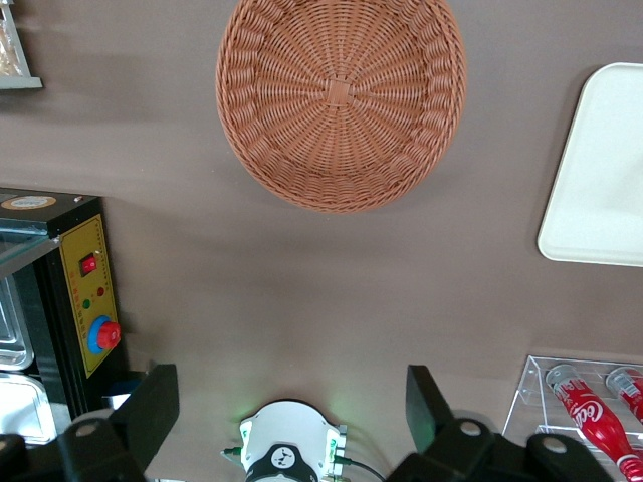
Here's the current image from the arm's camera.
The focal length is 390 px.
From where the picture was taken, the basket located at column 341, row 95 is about 0.495 meters away.
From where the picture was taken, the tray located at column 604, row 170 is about 0.526 meters away.
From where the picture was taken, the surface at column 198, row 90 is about 0.514 meters away.
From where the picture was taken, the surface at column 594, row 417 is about 0.542 meters away.
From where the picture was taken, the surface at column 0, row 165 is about 0.568 meters away.
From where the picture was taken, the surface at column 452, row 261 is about 0.592 meters away.
